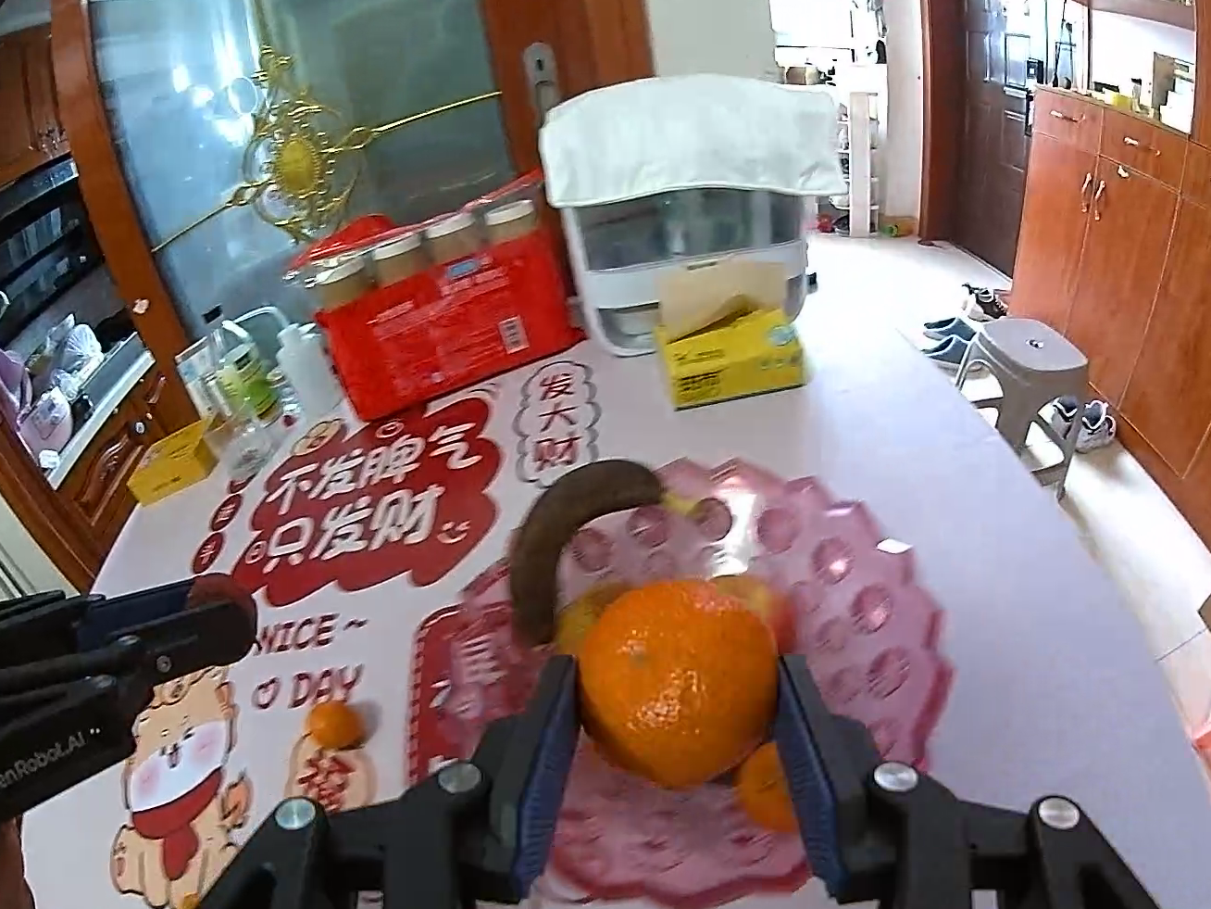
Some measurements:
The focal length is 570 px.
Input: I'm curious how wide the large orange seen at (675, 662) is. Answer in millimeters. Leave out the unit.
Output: 37
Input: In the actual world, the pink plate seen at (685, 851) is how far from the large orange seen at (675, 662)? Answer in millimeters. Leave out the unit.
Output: 192
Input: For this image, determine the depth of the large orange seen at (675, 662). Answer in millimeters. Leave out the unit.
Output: 99
